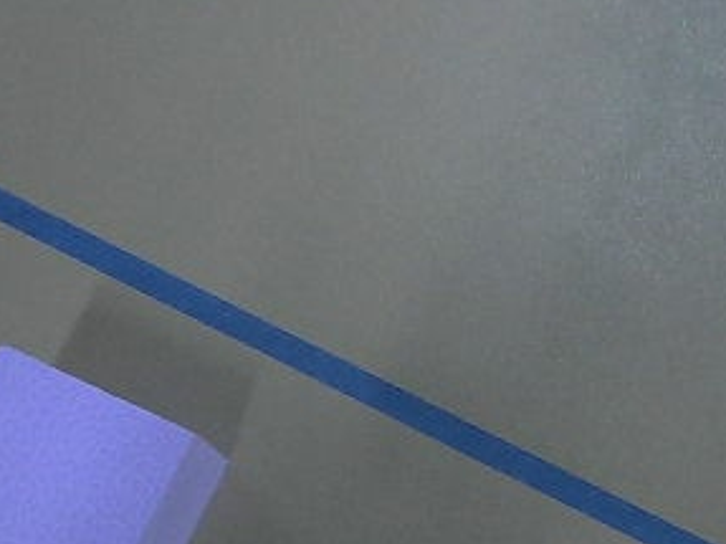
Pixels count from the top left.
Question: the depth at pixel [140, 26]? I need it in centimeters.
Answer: That's 42.8 centimeters.

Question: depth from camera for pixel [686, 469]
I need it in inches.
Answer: The camera is 14.8 inches from pixel [686, 469].

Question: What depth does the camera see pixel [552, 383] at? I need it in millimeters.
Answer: Somewhere near 387 millimeters.

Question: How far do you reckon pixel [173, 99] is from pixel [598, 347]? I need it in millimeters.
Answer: They're about 170 millimeters apart.

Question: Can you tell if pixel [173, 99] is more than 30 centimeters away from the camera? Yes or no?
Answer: Yes.

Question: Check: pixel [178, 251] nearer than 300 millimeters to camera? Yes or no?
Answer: No.

